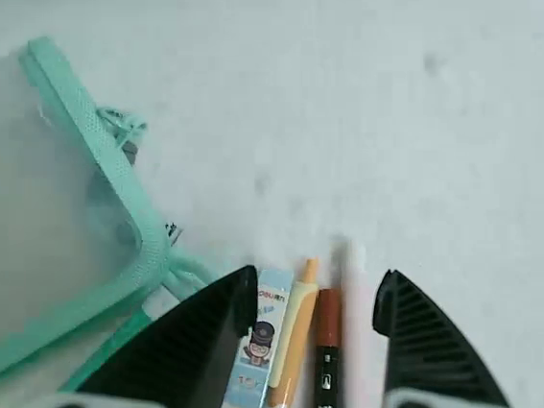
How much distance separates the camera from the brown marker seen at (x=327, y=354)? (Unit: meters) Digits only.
0.20
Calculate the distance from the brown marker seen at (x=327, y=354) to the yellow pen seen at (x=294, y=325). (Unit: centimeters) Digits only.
2
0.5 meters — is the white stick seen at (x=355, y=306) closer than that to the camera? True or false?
True.
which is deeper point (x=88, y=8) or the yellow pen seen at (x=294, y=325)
point (x=88, y=8)
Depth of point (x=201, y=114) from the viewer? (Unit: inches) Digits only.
9
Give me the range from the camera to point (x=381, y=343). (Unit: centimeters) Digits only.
21
